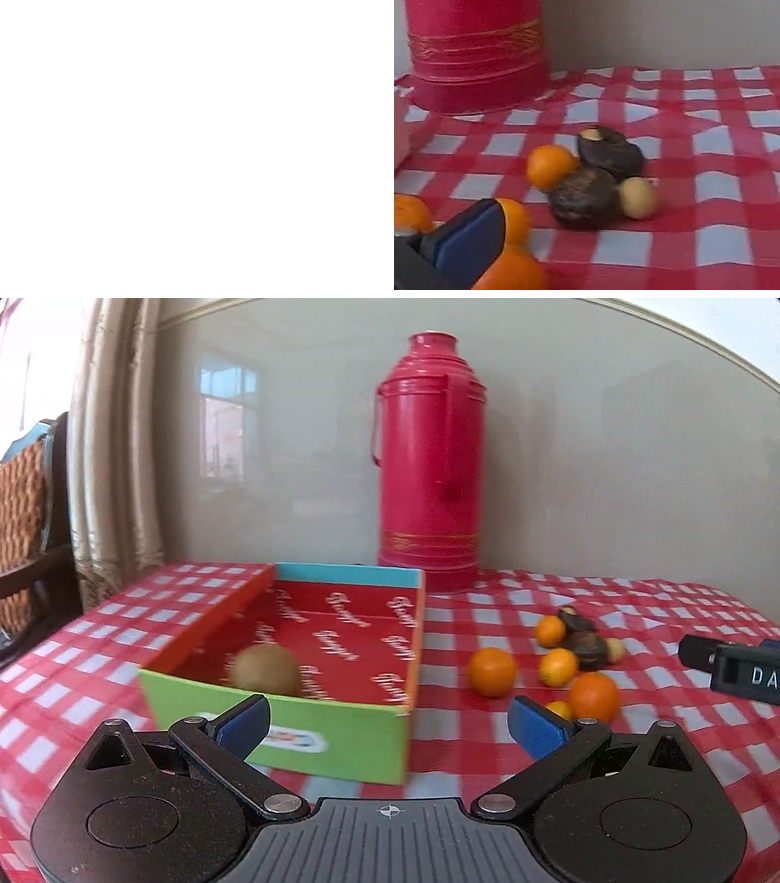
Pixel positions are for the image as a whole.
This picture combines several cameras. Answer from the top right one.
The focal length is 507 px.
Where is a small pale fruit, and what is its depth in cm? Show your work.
Position in the image: (639, 197)
Edge pixels: (638, 177), (638, 219)
Apparent span = 219 - 177 = 42 px
Physical span: about 2.4 cm
Depth = focal length * physical span / apparent span = 507 * 2.4 / 42 = 29.0 cm
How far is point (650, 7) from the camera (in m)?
0.569
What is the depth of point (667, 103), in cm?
46.0
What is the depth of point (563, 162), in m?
0.316
